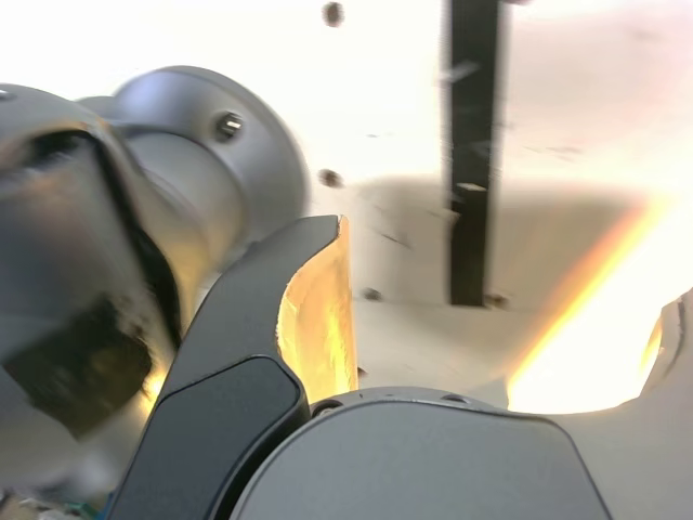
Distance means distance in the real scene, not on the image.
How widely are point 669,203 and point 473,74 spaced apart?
94 millimetres

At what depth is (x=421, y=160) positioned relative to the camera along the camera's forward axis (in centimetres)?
18.1

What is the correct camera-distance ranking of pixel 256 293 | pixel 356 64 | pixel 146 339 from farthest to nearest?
pixel 356 64 > pixel 146 339 > pixel 256 293

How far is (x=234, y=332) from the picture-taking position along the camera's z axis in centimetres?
8.0

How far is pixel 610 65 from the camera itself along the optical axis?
0.144 m

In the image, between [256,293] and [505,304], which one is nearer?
[256,293]

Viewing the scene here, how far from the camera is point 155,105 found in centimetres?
17.4

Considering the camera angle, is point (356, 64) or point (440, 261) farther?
point (440, 261)

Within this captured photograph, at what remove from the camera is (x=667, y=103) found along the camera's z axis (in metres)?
0.146

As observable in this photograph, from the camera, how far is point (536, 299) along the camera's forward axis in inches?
8.17

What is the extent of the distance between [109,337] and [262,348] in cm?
7.6

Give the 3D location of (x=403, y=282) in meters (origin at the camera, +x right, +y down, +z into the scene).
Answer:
(0.031, 0.011, 0.222)

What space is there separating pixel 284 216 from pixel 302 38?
2.99 inches

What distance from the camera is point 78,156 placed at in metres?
0.111

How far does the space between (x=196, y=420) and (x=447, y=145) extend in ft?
0.481

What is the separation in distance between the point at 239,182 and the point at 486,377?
0.583 feet

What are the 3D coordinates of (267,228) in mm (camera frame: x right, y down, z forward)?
(-36, -16, 201)

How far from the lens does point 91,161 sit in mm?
116

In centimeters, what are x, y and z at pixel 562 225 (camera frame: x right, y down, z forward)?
(9.5, -1.5, 18.2)

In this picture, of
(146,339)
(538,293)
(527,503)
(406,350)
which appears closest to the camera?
(527,503)

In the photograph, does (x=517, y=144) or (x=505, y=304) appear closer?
(x=517, y=144)

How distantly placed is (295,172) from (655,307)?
178 millimetres

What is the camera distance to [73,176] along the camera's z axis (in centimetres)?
10.9
